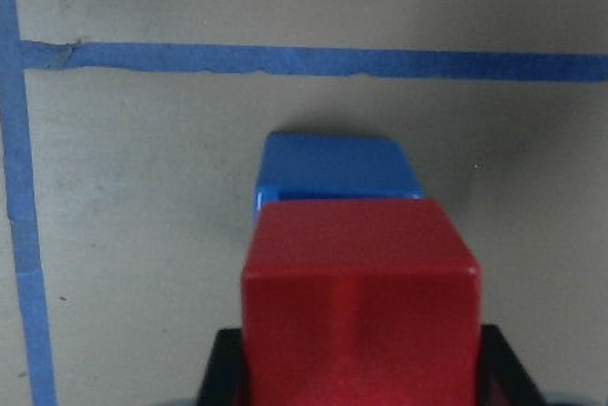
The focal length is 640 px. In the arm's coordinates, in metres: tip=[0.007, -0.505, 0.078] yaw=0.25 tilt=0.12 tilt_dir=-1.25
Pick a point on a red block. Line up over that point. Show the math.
Red block: at (363, 287)
Going straight down, the gripper lands at: (356, 361)
Error right in the picture ≈ 0.001 m
Error up in the picture ≈ 0.029 m
Picture right, in the arm's axes = (cos(yaw), sin(yaw)) = (cos(0.25), sin(0.25)) = (0.969, 0.247)
Picture up, in the arm's axes = (-sin(yaw), cos(yaw)) = (-0.247, 0.969)
Move = error right × picture right + error up × picture up = 0.001 × (0.969, 0.247) + 0.029 × (-0.247, 0.969) = (-0.006, 0.028) m
Goal = tip + move = (0.007, -0.505) + (-0.006, 0.028) = (0.001, -0.477) m
Length of the move = √((-0.006)² + 0.028²) = 0.029 m
Lined up before moving (within 0.02 m)? 0.029 ≥ 0.02, so no
